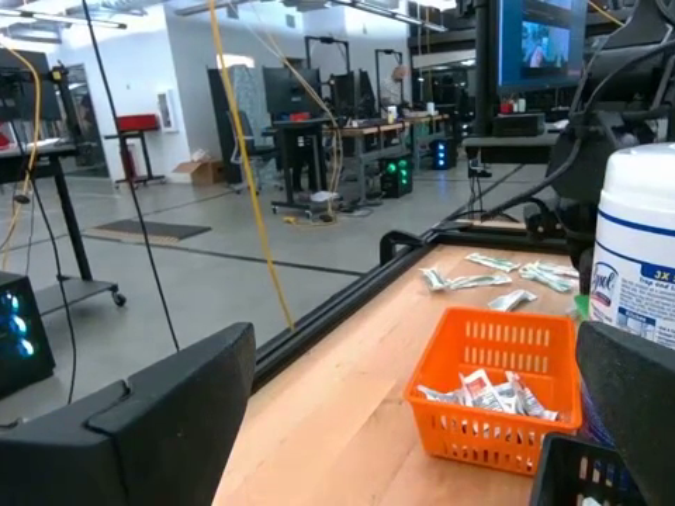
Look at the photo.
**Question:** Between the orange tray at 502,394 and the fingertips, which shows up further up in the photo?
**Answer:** The fingertips

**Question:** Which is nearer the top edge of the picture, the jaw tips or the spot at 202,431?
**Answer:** The jaw tips

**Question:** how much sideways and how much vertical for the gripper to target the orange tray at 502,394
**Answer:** Right by 9.2 cm, then down by 16.8 cm

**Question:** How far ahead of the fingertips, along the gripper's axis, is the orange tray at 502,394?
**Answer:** Roughly 20.5 cm

